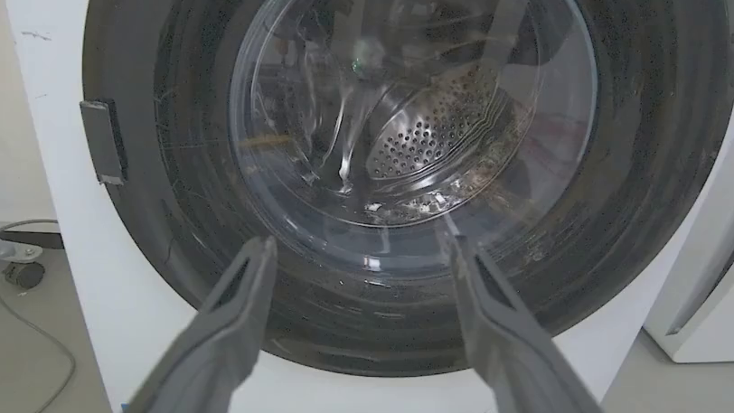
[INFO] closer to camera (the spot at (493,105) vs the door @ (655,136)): The door @ (655,136).
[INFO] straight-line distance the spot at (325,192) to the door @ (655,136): 29 cm.
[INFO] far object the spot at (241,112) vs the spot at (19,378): The spot at (19,378).
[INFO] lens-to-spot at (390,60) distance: 38 cm.
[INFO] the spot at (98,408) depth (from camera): 64 cm.
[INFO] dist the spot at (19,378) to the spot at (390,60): 75 cm.
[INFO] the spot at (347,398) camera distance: 51 cm.
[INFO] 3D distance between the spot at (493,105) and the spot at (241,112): 23 cm.
